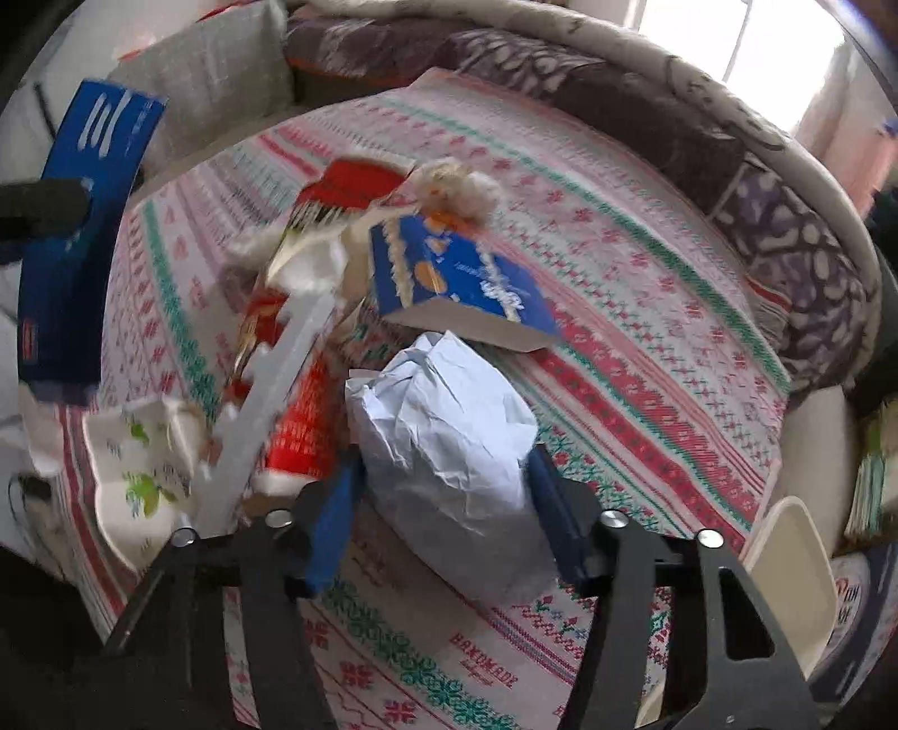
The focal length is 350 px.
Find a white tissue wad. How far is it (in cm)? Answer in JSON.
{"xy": [444, 432], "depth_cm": 9.9}
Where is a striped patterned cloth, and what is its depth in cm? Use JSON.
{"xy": [659, 401], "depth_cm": 18.3}
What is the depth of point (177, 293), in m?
0.201
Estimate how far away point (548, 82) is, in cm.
35.5
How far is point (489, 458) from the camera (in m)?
0.098
